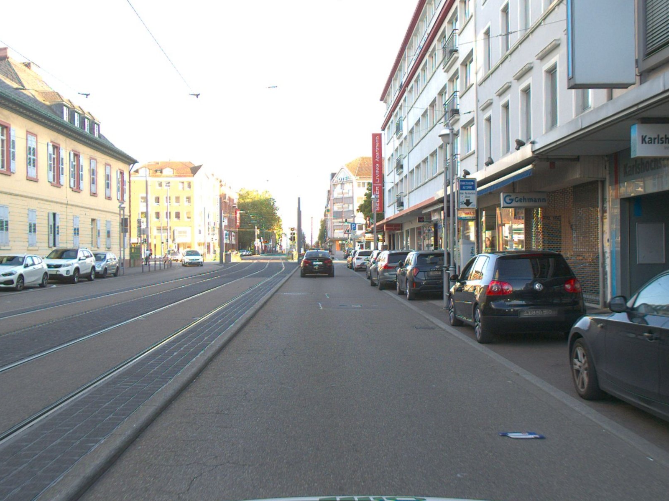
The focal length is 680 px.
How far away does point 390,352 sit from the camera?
1028 centimetres

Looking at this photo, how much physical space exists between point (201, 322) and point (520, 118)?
13581 mm

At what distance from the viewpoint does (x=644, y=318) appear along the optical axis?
5897mm

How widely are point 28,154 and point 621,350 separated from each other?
38.1 metres

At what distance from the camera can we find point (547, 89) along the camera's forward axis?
785 inches

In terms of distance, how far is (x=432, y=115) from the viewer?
4055 centimetres

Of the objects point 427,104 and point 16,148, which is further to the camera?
point 427,104

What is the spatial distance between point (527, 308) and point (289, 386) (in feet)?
15.1

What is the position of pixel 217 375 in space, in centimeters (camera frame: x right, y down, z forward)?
(-144, 147, 833)

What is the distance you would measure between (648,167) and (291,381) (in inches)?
368

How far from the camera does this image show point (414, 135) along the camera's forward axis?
4659cm

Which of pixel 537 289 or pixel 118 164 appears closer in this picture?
pixel 537 289

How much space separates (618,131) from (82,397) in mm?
10139

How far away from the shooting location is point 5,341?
11099mm

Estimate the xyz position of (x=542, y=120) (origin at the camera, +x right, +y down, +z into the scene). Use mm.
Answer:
(6261, -3727, 20325)

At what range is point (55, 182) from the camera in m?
42.8

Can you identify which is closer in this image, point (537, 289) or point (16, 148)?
point (537, 289)

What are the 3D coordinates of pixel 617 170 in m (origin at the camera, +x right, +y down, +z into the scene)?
(6.31, -1.71, 15.02)

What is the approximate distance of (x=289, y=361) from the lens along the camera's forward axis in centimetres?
929

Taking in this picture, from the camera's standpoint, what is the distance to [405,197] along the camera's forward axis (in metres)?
51.4

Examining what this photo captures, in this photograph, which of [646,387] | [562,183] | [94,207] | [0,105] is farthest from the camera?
[94,207]

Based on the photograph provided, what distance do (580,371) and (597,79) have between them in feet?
27.2

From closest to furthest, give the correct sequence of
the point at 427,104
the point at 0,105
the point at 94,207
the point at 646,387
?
the point at 646,387 < the point at 0,105 < the point at 427,104 < the point at 94,207
